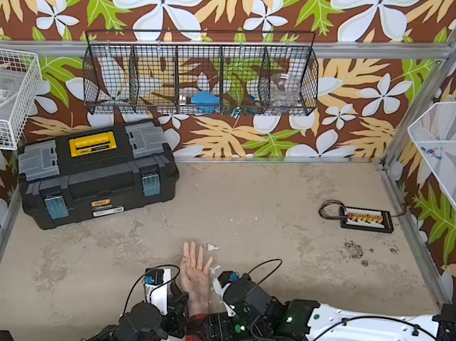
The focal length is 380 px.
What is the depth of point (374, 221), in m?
1.070
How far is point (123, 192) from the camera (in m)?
1.006
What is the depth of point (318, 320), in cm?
58.7
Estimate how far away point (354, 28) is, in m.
0.925
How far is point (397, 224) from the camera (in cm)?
108.5
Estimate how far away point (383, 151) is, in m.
1.250
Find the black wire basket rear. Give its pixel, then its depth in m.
(156, 73), 0.992 m
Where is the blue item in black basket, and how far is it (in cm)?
(206, 103), 95.8 cm
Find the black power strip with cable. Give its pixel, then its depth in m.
(367, 219), 1.070 m
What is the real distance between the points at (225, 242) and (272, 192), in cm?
24.5
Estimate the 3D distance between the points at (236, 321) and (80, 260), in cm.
47.6
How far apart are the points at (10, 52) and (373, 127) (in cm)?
105.3
